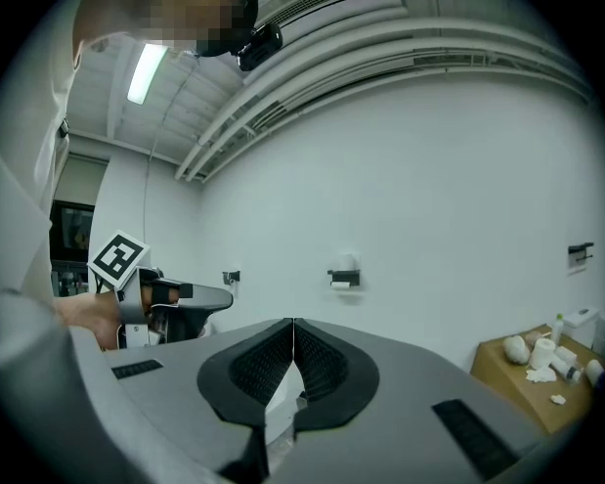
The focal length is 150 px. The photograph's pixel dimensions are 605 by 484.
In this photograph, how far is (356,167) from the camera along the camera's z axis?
2.943 ft

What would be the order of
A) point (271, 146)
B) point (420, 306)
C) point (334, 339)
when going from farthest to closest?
point (271, 146) → point (420, 306) → point (334, 339)

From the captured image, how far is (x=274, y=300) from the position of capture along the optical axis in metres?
1.120

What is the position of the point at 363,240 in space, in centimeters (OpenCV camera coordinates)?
(35.7, -1.2, 83.6)

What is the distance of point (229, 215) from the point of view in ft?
5.170

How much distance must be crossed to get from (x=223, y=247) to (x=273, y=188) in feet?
2.972

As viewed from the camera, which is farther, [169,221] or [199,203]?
[199,203]

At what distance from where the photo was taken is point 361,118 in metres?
0.903

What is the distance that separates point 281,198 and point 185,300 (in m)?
1.134

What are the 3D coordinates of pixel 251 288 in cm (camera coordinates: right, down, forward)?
(-46.2, 42.8, 126.6)

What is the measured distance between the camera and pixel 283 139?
1.277 meters

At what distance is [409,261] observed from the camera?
0.695 meters

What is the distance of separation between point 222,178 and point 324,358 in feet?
7.449

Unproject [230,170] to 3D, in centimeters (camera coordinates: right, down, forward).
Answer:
(-94.7, -94.5, 171.9)

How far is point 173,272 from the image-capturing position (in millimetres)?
1606

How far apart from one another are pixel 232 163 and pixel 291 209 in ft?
4.300

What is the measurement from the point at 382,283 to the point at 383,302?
0.365ft

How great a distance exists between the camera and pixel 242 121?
1.136m

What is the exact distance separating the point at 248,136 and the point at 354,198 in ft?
4.633

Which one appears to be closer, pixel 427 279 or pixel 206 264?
pixel 427 279

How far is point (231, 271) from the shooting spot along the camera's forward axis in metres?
1.456

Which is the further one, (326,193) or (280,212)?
(280,212)

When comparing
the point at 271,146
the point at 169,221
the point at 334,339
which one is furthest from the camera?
the point at 169,221
